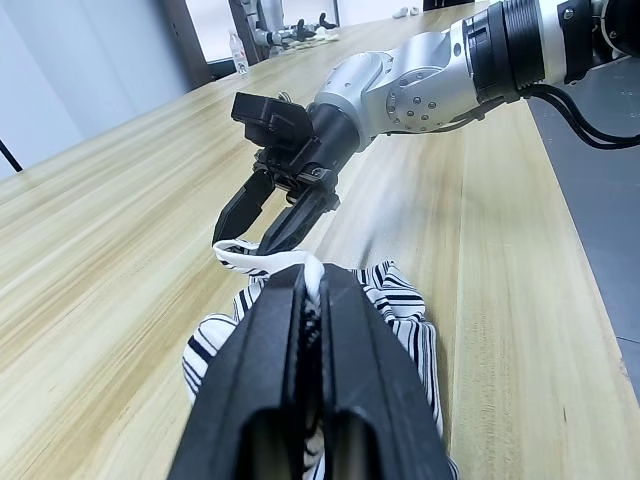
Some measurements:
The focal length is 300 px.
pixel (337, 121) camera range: 0.238m.
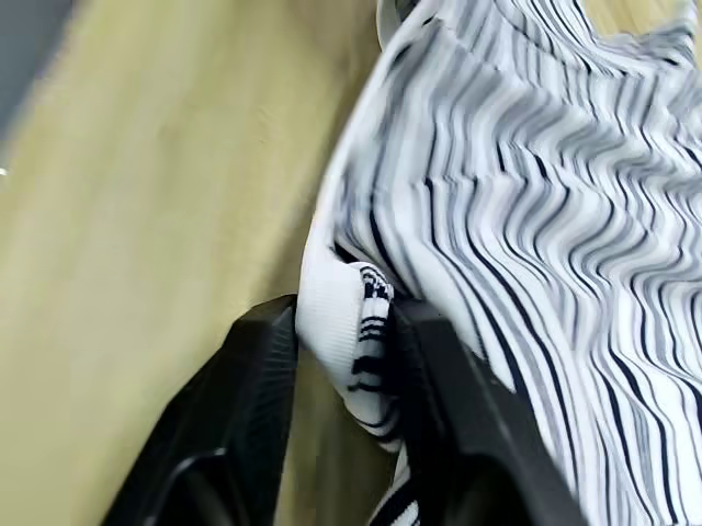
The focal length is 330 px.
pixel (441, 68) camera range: 0.141m.
